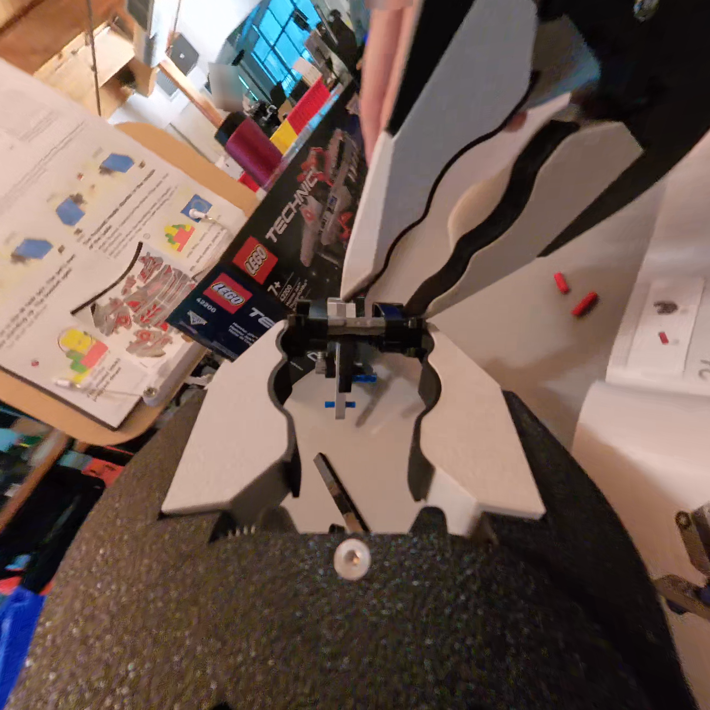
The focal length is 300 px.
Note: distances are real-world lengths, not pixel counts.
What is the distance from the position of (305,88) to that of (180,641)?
5865 millimetres

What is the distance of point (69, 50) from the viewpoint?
3.995 meters

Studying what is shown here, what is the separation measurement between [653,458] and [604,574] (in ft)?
0.261

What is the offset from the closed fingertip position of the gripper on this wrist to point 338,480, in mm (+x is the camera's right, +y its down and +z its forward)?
(-12, 107, 68)

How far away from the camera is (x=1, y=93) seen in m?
0.338

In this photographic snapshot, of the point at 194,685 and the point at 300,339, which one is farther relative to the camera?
the point at 300,339

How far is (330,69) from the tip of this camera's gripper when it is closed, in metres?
5.315

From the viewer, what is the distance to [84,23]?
3833 mm

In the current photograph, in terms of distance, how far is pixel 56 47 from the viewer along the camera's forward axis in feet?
12.220

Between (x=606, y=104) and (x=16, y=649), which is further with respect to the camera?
(x=16, y=649)

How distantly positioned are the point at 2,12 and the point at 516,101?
6.203 meters

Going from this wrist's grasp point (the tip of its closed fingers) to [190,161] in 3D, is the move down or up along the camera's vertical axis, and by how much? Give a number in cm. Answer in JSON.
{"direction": "up", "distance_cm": 22.5}

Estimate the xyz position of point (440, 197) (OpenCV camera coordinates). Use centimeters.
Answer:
(10.0, -18.4, 34.8)

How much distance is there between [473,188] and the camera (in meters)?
0.147

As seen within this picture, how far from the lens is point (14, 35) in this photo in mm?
3496

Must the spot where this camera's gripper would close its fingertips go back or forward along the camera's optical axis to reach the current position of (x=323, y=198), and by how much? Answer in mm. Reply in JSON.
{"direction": "forward", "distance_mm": 145}

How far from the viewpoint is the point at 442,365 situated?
0.103 meters

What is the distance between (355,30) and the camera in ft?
8.727

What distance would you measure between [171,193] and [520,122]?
0.368m

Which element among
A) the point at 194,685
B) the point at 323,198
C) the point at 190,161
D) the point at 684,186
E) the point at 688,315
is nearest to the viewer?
the point at 194,685

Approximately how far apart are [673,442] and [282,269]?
0.870 feet

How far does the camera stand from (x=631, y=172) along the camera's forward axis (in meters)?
0.097

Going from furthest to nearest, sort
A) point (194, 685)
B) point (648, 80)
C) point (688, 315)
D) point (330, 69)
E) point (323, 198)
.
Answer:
point (330, 69), point (323, 198), point (688, 315), point (648, 80), point (194, 685)

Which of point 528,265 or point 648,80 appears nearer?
point 648,80

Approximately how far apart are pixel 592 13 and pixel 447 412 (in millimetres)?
106

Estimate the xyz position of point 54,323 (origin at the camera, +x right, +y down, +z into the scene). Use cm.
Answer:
(-31.4, -3.3, 31.1)

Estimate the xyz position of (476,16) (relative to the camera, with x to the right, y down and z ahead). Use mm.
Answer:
(30, -83, 73)
